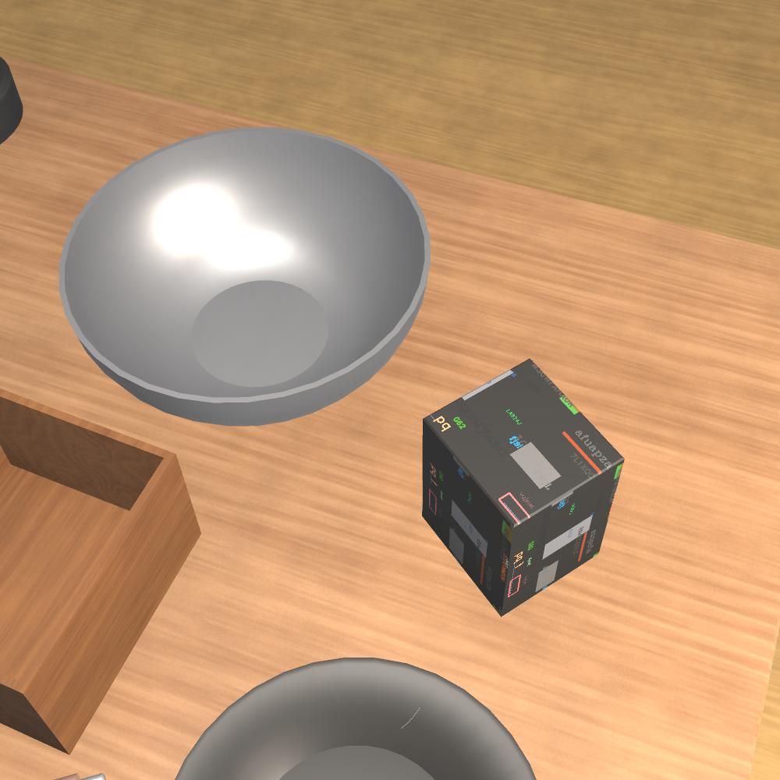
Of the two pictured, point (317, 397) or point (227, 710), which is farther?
point (317, 397)

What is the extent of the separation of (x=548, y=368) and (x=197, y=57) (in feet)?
4.459

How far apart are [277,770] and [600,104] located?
1423 millimetres

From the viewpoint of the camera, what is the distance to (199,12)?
188.3 cm

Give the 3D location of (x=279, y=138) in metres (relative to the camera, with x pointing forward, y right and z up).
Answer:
(0.640, -0.062, 0.142)

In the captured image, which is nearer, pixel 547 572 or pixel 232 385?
pixel 547 572

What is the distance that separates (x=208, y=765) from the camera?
0.483 m

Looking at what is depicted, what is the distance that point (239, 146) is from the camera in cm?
64.4

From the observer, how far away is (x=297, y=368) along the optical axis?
620 mm

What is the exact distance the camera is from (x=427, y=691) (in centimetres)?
49.9

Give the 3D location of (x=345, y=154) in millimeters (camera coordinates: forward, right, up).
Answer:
(631, -25, 131)

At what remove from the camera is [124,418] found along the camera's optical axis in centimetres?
60.8

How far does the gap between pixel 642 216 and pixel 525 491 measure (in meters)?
0.277

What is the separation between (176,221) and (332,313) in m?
0.106

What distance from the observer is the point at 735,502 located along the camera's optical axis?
0.570m

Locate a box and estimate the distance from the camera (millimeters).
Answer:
(517, 484), 476 millimeters

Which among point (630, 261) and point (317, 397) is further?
point (630, 261)

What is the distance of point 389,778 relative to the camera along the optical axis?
1.604ft
